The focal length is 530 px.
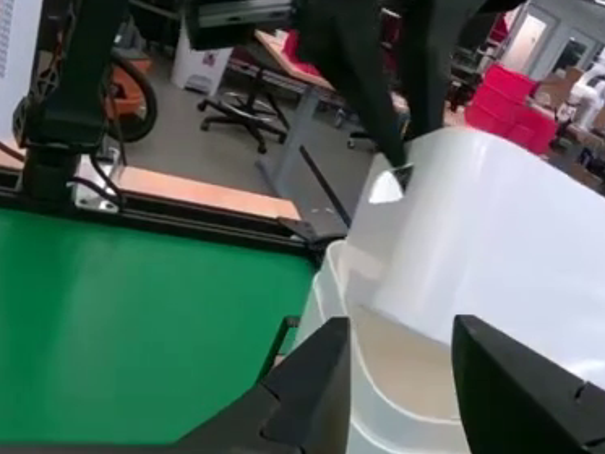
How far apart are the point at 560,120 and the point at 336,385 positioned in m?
3.569

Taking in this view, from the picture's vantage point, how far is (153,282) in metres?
0.619

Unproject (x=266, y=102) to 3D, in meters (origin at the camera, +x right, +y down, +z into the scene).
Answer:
(-0.252, -0.913, 3.938)

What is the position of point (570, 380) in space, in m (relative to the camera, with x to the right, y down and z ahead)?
(0.038, 0.022, 0.070)

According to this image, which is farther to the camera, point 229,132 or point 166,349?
point 229,132

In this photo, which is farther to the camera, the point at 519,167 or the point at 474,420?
the point at 519,167

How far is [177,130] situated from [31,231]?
9.024 feet

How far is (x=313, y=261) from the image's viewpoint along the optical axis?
0.791 meters

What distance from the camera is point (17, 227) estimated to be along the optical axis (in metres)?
0.617

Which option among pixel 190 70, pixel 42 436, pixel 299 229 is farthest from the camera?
pixel 190 70

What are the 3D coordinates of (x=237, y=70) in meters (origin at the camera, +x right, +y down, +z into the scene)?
(-0.475, -1.173, 4.030)

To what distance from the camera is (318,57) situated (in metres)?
0.251

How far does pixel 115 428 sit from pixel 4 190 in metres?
0.348

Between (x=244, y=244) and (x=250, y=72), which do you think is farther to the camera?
(x=250, y=72)

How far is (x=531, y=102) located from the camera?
3061 mm

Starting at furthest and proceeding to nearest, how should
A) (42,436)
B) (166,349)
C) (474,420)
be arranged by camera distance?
(166,349) > (42,436) > (474,420)

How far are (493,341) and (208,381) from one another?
471 mm

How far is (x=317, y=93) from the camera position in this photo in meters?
2.832

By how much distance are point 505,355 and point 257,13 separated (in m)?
0.191

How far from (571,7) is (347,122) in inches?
103.53

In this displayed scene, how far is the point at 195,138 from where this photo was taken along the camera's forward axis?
10.770 ft

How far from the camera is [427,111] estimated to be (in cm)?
25.6

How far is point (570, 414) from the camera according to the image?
61mm
